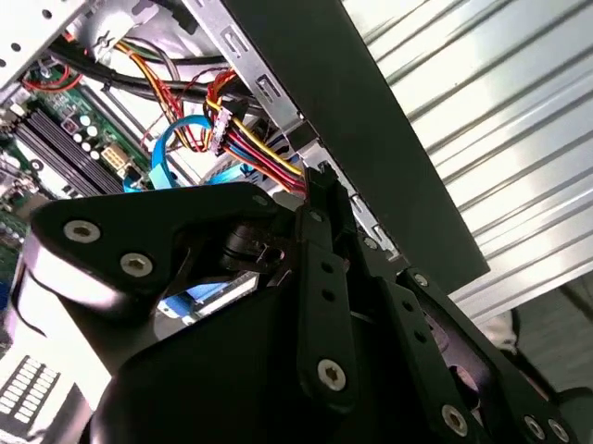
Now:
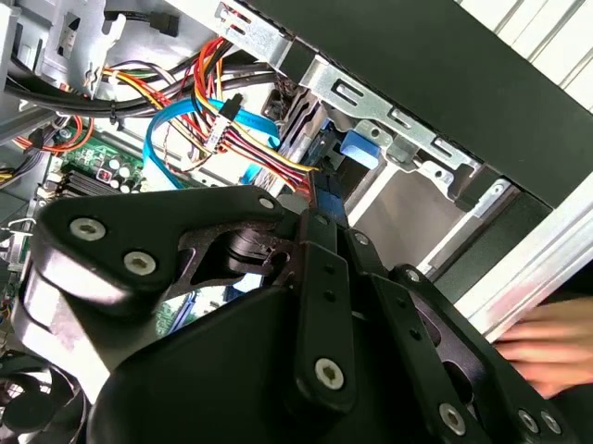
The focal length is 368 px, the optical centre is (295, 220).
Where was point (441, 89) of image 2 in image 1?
[392, 192]
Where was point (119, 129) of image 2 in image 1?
[102, 89]
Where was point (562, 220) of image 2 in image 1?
hidden
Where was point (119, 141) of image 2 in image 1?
[97, 100]
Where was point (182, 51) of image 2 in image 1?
[192, 48]
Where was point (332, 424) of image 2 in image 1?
on the gripper
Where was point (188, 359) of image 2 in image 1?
on the gripper
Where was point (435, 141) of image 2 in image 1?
[375, 224]
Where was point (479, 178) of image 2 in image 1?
[395, 259]
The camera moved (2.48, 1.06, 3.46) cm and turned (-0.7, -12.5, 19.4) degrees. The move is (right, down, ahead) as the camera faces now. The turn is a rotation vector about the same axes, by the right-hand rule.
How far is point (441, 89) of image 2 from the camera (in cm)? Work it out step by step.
Same point in image 1: (392, 192)
Lens distortion: small
Without the rotation = (392, 192) rotated by (0.7, 12.5, -19.4) degrees = (466, 138)
Shift in y = 138 - 89 = 49 px
Pixels from centre = 138 - 220 = -82 px
Depth = (focal length * move down - pixels from centre * move ahead) / shift = (368 * 1.06 - (-82) * 3.46) / 49 = (390.08 - (-283.72)) / 49 = 673.8 / 49 = 13.8 cm
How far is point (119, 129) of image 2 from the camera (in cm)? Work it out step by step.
Same point in image 1: (102, 89)
Lens distortion: small
Without the rotation = (102, 89) rotated by (0.7, 12.5, -19.4) degrees = (164, 149)
Shift in x = 164 - 119 = 45 px
Pixels from centre = 164 - 295 = -131 px
Depth = (focal length * move right - pixels from centre * move ahead) / shift = (368 * 2.48 - (-131) * 3.46) / 45 = (912.64 - (-453.26)) / 45 = 1365.9 / 45 = 30.4 cm
